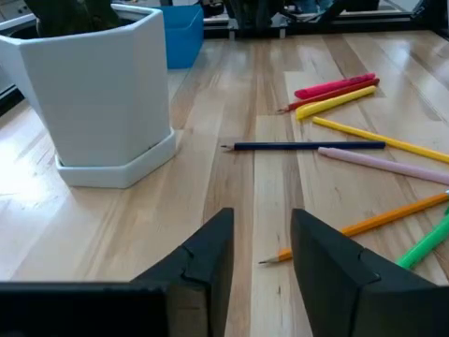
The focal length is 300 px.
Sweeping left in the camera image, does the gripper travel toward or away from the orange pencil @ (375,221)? away from
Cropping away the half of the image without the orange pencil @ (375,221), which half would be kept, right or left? right
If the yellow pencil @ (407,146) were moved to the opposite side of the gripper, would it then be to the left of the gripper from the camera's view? yes
